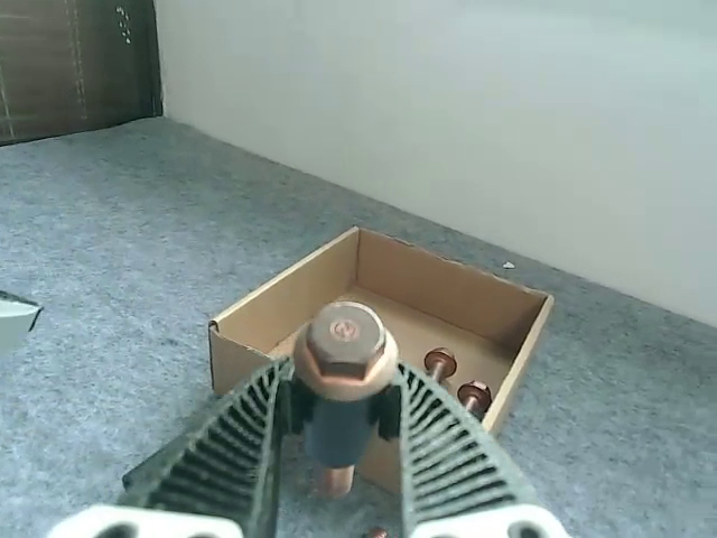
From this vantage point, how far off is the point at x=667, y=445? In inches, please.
Estimated at 11.7 in.
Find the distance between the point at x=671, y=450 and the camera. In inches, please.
Its depth is about 11.6 in.
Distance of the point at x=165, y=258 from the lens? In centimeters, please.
Roughly 41.7 cm from the viewpoint.
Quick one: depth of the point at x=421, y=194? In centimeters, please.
The point at x=421, y=194 sits about 52.6 cm away.
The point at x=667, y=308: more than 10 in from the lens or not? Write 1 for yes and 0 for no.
1
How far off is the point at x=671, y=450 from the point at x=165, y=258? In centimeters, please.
My estimate is 38.3 cm.
